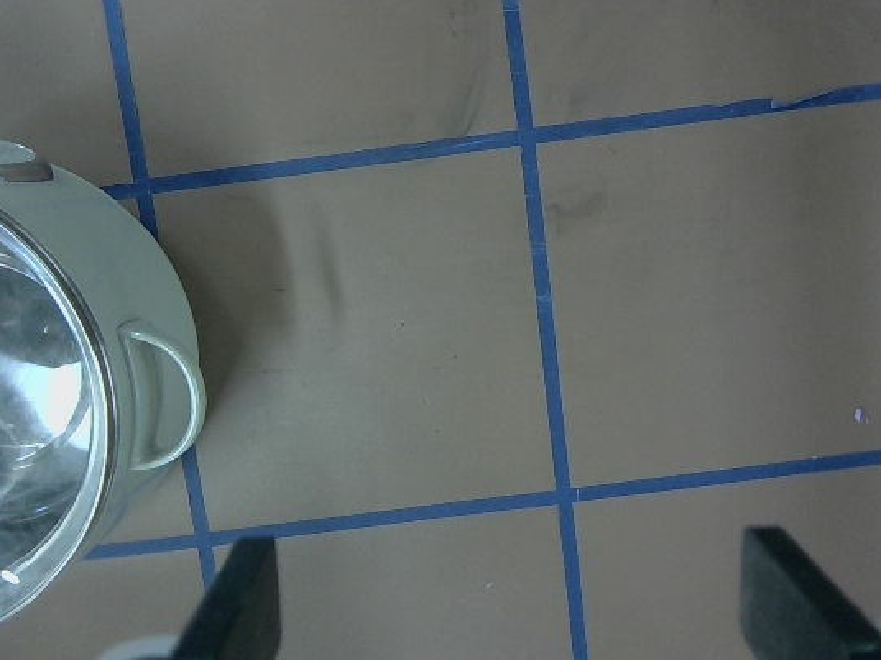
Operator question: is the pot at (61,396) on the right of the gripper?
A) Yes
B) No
B) No
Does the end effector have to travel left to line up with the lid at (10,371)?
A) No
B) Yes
B) Yes
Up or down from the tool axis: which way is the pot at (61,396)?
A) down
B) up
A) down
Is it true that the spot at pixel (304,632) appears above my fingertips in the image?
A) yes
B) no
B) no
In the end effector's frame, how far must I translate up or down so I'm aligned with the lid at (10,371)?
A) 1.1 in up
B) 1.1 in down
B) 1.1 in down
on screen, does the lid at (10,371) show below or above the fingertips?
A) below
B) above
B) above
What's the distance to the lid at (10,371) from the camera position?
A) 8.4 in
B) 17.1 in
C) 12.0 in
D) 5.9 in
B) 17.1 in
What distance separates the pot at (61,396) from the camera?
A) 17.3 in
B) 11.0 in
A) 17.3 in
